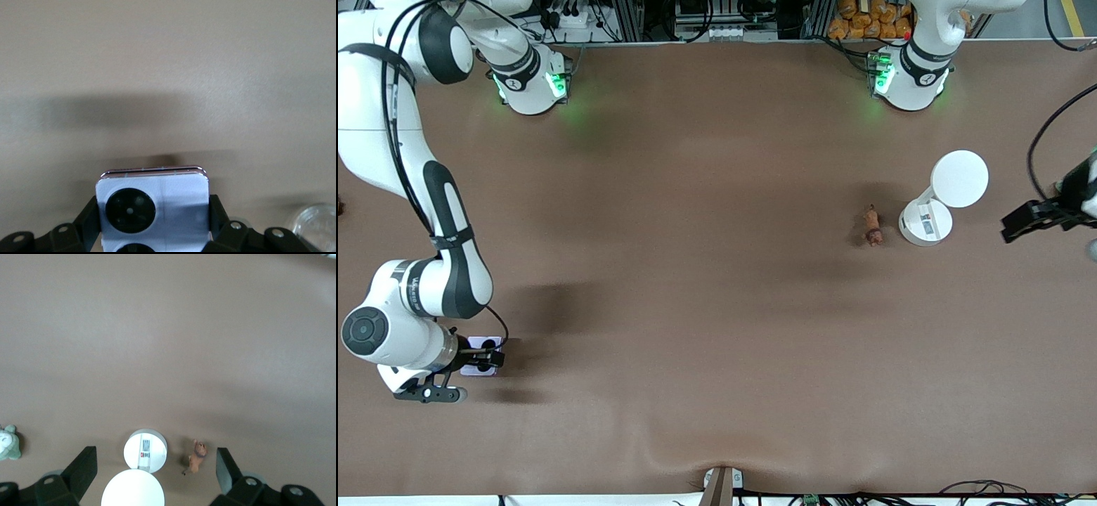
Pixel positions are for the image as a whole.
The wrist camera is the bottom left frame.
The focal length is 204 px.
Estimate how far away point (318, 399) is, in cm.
56.1
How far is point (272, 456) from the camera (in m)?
0.583
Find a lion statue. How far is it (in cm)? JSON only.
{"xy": [197, 456], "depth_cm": 51.9}
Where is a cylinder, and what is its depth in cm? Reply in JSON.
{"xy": [145, 449], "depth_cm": 56.2}
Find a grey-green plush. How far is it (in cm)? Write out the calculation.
Position in the image: (8, 443)
Edge pixels: (10, 424), (10, 459)
Span in pixels = 459 - 424 = 35 px
Real span ≈ 9.5 cm
Distance = focal length · real span / span in pixels = 204 · 9.5 / 35 = 55.4 cm
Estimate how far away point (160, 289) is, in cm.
53.3
